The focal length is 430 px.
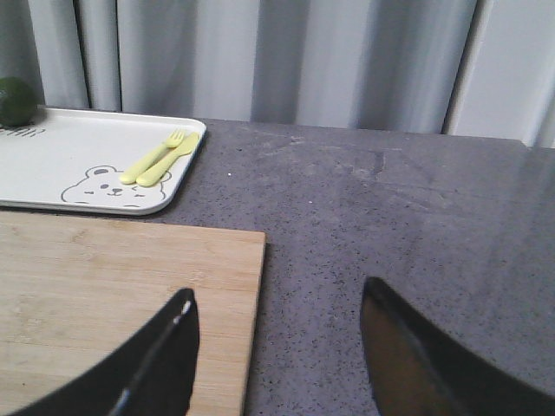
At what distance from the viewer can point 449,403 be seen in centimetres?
6.1

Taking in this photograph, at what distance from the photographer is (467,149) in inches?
26.14

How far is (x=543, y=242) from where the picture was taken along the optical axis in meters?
0.463

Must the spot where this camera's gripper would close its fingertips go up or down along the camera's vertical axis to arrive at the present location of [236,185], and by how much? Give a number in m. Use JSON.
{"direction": "up", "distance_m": 0.048}

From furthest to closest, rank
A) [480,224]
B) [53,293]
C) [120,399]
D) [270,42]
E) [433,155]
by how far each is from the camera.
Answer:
[270,42] > [433,155] > [480,224] > [53,293] > [120,399]

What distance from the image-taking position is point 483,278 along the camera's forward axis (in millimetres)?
407

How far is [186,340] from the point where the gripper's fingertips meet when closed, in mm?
31

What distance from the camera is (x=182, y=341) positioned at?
0.306 feet

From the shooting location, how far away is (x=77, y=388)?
7.0 cm

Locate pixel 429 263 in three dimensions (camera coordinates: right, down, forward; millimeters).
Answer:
(152, 65, 421)

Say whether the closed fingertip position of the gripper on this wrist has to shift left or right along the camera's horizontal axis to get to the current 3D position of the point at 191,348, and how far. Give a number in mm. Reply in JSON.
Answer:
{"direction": "left", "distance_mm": 23}

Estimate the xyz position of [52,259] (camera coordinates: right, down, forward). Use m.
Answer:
(-0.192, 0.053, 0.372)

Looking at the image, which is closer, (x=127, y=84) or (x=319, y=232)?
(x=319, y=232)

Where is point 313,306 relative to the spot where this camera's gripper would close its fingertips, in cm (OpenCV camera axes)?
(3.0, 6.0, 24.7)

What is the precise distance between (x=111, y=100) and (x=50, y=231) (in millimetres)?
386

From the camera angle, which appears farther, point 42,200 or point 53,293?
point 42,200

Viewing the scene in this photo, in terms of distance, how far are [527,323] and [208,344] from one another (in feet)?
0.869

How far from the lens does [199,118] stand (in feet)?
2.394

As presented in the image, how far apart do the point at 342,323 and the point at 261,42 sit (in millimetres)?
485

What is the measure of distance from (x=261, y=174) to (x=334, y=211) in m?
0.120

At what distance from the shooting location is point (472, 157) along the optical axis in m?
0.640

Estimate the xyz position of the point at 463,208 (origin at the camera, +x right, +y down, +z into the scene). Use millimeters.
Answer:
(226, 12, 515)

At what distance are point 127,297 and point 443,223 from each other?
34.3 cm

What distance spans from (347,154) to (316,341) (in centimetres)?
35.2

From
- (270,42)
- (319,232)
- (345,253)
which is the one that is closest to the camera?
(345,253)

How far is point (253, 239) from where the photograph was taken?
41.0cm

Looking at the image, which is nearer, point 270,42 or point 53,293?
point 53,293
